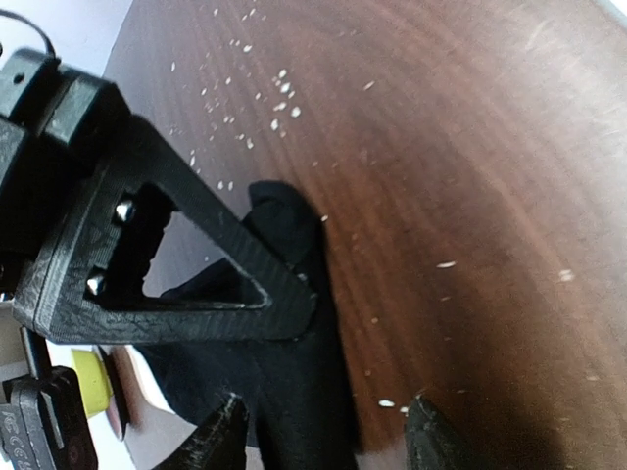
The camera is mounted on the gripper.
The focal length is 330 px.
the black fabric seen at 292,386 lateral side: Left.
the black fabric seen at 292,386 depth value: 11 centimetres.
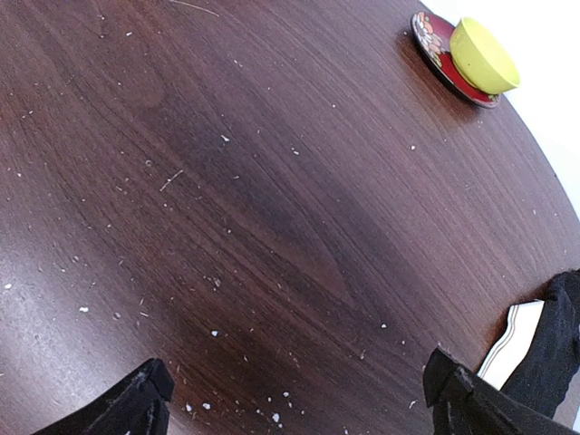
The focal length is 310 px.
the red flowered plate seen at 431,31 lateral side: Right.
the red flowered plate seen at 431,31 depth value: 33 centimetres.
